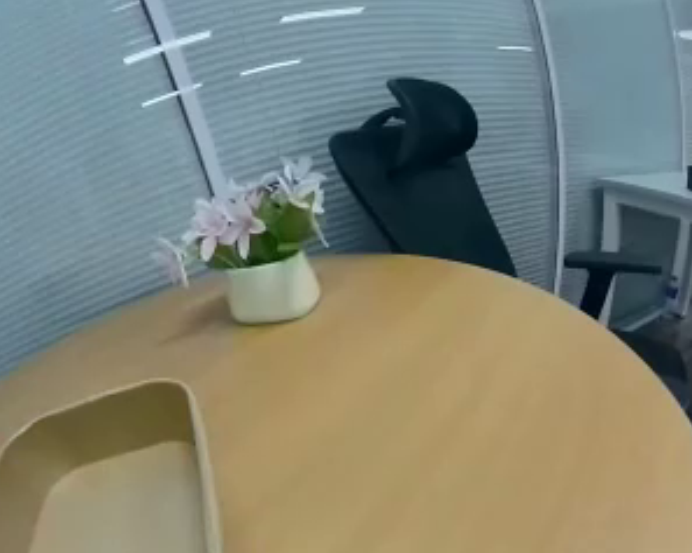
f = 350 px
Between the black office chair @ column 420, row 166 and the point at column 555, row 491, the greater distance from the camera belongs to the black office chair @ column 420, row 166.
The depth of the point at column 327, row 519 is 0.173 meters.
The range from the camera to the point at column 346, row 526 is 0.168 meters.
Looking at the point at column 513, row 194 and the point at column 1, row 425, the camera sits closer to the point at column 1, row 425.
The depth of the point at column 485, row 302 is 0.425 meters.
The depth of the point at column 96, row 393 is 0.349 meters.
